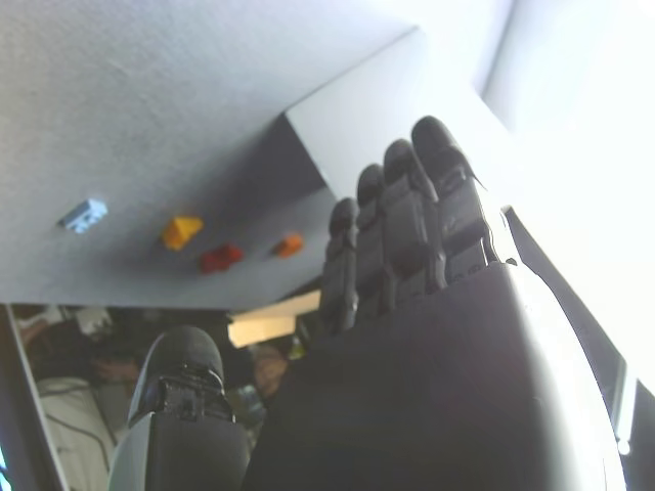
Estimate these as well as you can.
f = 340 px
Query: At what distance from the camera does the point at (493,173) appear? Use a full sentence.
Result: The distance between the lens and the point at (493,173) is 0.26m.
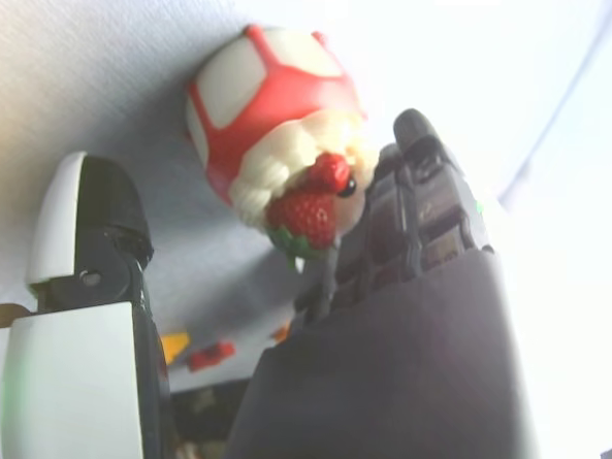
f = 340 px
Query: At what distance from the camera does the point at (205,76) appear? Use a full sentence.
Result: The distance between the lens and the point at (205,76) is 0.12m.
